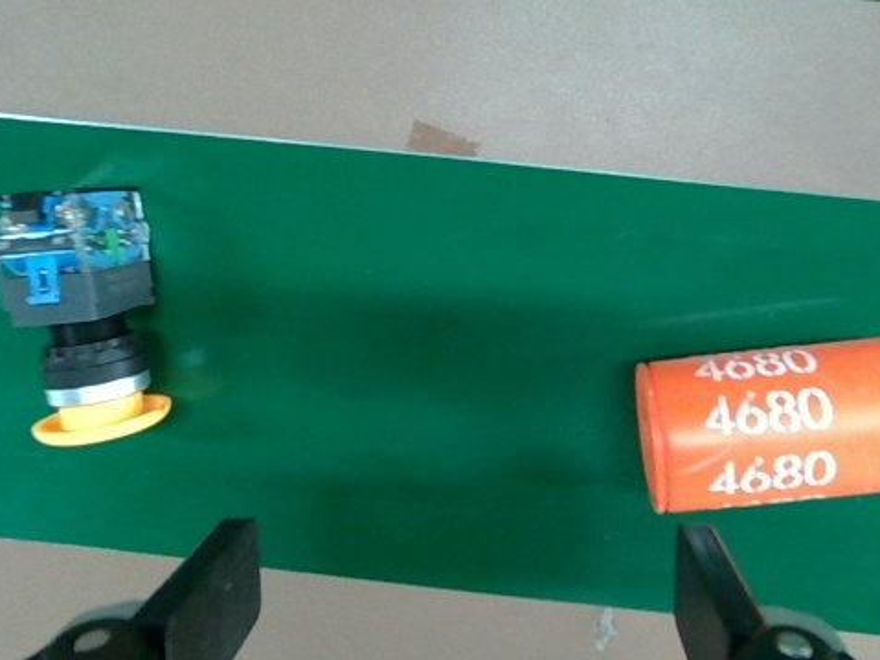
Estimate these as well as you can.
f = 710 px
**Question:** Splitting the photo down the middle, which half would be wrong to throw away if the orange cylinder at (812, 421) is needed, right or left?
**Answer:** right

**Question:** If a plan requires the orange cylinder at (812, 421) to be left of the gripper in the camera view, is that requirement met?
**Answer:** no

